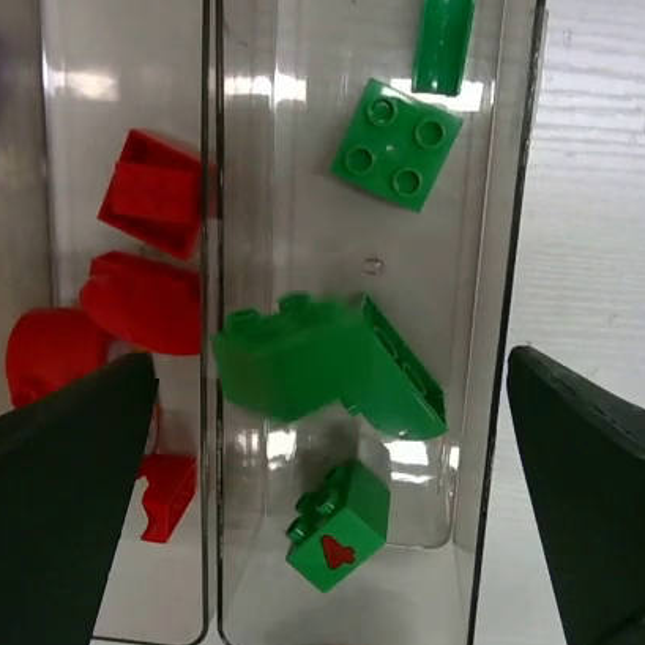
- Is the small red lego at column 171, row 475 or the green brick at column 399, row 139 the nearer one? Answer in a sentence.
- Between the small red lego at column 171, row 475 and the green brick at column 399, row 139, the lens is nearest to the green brick.
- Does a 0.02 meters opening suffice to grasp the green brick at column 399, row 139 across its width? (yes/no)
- no
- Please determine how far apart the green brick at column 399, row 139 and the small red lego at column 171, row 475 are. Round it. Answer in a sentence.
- From the green brick at column 399, row 139 to the small red lego at column 171, row 475 it is 0.15 meters.
